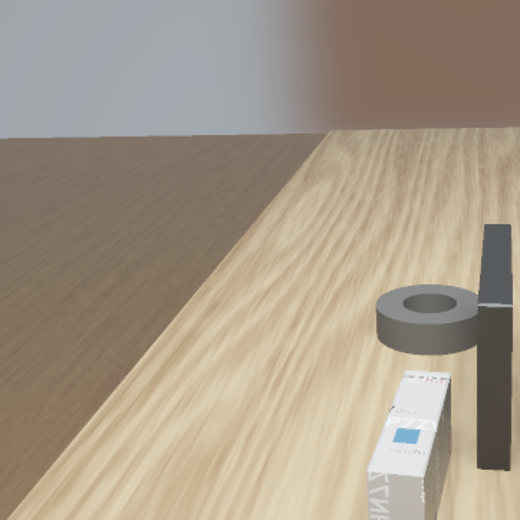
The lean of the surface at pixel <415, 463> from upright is 89 deg.
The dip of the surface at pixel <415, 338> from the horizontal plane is 90 deg.
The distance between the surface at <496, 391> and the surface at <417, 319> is 12.9cm.
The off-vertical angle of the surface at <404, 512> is 0 deg.
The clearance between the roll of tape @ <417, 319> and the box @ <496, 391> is 1.1cm.
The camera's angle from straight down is 72 deg.
